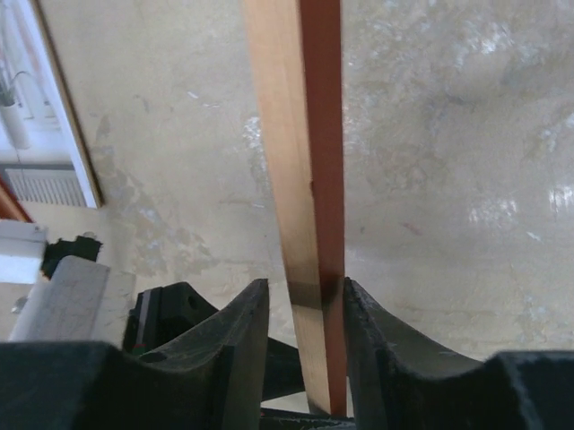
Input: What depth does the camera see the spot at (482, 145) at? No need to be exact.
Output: 219 millimeters
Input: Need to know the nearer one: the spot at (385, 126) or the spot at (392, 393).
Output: The spot at (392, 393)
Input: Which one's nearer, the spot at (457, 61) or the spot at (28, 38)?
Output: The spot at (457, 61)
